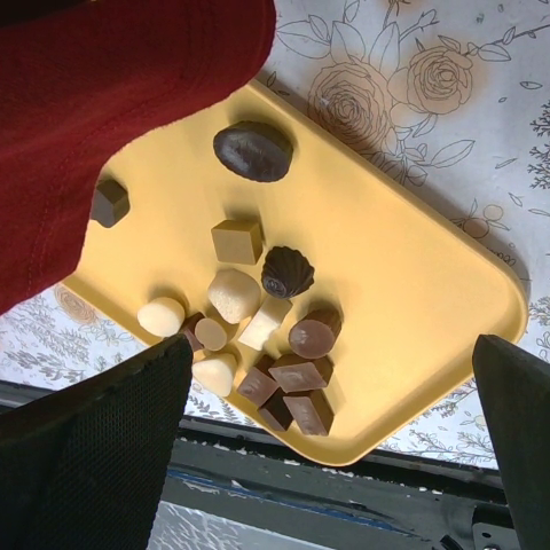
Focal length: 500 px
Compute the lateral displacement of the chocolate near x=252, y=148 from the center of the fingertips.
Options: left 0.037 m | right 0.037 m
left 0.037 m
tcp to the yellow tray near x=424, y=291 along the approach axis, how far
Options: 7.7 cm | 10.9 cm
7.7 cm
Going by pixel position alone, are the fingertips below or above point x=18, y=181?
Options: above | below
below
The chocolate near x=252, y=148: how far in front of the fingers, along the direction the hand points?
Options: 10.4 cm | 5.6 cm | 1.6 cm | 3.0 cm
10.4 cm
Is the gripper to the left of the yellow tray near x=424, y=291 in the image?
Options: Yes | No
Yes
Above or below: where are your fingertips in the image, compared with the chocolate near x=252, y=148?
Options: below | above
below
